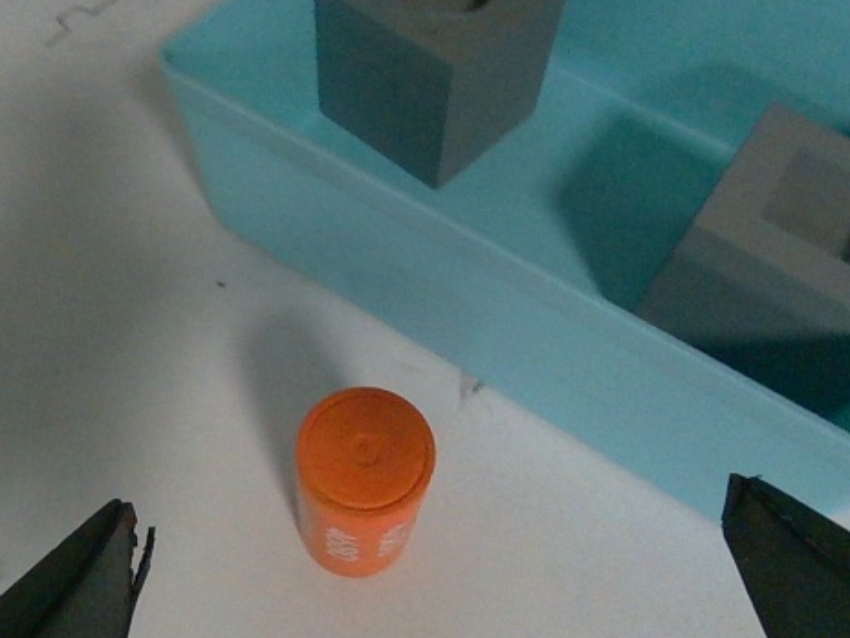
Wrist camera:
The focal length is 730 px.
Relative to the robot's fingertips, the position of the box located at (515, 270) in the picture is higher.
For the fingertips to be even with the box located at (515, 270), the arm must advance 15.8 centimetres.
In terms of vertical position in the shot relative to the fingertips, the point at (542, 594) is further down.
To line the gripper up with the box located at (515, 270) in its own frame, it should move 5.2 centimetres to the right and 3.6 centimetres down.
